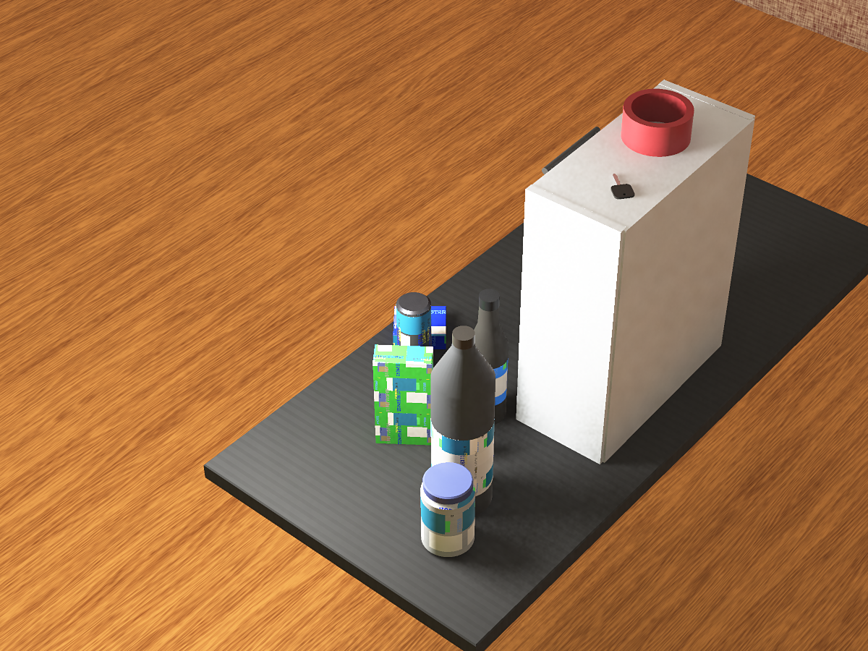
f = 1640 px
What's the depth to the key located at (621, 189)?
(a) 1.02 m
(b) 2.20 m
(c) 0.47 m
(b) 2.20 m
What's the depth to the jar located at (448, 509)?
(a) 2.21 m
(b) 1.24 m
(a) 2.21 m
What's the depth to the box located at (402, 394)?
(a) 3.65 m
(b) 2.38 m
(b) 2.38 m
What's the depth to the surface at (690, 264)?
(a) 20.00 m
(b) 9.82 m
(c) 2.37 m
(d) 4.82 m
(c) 2.37 m
What's the depth to the surface at (738, 277)?
(a) 1.88 m
(b) 2.74 m
(c) 5.85 m
(d) 4.01 m
(b) 2.74 m
What's the depth to the surface at (414, 299)?
(a) 0.34 m
(b) 0.66 m
(c) 1.28 m
(d) 2.50 m
(d) 2.50 m
